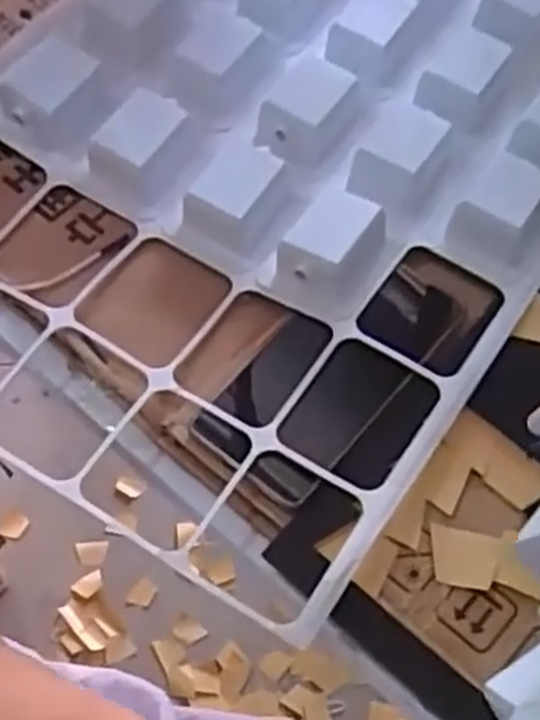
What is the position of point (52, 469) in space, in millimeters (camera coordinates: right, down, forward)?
(-276, 139, 1061)

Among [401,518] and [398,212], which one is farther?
[398,212]

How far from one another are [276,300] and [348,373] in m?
0.061

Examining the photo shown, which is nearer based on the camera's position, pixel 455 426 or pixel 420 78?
pixel 455 426

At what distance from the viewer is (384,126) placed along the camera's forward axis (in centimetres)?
55.9

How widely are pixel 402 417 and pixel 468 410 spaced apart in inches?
1.44

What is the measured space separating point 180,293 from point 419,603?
0.226 meters

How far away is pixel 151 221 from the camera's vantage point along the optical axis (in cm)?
52.8

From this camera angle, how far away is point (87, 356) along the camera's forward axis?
485 mm

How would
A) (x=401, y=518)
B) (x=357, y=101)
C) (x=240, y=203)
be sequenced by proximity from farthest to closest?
(x=357, y=101), (x=240, y=203), (x=401, y=518)

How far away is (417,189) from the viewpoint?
0.531m

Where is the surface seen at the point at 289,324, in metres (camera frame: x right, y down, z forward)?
(0.011, -0.019, 0.493)

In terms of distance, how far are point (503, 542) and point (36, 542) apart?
2.468 ft

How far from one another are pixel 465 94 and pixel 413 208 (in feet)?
0.263

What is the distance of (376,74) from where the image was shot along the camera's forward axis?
1.915 feet

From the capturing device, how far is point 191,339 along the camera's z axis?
48.4 centimetres

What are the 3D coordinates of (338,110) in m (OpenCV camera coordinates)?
(0.042, -0.150, 0.551)

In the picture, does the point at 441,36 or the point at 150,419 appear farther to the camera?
the point at 441,36

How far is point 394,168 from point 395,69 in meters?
0.097

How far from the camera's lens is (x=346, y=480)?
0.440 meters

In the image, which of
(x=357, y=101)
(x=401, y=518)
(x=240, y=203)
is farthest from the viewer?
(x=357, y=101)

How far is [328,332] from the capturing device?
0.486 meters

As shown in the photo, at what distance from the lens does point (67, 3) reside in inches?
22.91
